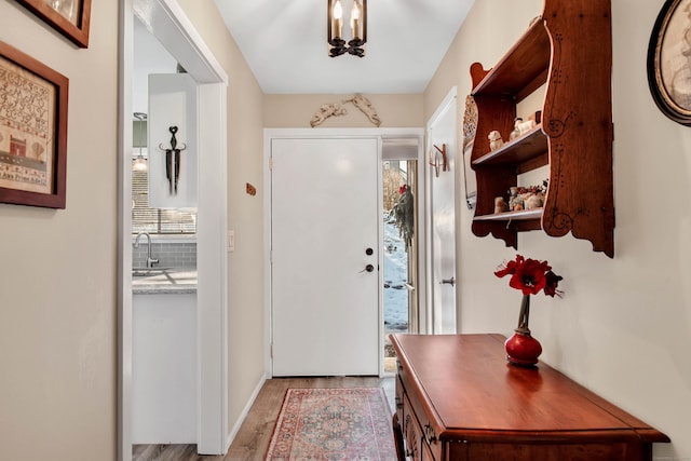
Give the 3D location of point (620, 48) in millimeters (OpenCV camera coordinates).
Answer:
(686, -456, 1027)

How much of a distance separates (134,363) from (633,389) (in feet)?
7.58

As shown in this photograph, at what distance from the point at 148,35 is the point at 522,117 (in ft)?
7.48

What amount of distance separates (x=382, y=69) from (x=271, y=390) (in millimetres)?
2560

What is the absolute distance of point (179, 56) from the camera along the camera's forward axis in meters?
1.93

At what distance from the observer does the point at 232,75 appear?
250 cm

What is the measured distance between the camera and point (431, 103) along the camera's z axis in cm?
319

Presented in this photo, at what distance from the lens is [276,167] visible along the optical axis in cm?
346

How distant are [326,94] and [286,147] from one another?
565mm

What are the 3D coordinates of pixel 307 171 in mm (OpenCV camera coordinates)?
(-323, -501, 3467)

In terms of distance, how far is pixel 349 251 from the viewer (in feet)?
11.3

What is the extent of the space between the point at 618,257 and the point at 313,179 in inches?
105

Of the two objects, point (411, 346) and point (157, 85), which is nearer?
point (411, 346)

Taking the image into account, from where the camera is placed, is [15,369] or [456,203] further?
[456,203]

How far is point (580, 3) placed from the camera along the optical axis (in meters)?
1.06

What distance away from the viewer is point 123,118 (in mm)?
1201

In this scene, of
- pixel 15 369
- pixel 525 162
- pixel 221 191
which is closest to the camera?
pixel 15 369

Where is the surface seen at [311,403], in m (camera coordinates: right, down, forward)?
(-0.24, 1.22, 2.91)

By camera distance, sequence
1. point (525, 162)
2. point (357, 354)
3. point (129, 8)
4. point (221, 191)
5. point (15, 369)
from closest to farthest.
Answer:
1. point (15, 369)
2. point (129, 8)
3. point (525, 162)
4. point (221, 191)
5. point (357, 354)

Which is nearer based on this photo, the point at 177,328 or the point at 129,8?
the point at 129,8

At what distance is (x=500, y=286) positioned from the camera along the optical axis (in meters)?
1.81

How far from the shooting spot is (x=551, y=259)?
4.53 ft

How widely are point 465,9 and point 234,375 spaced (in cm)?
247
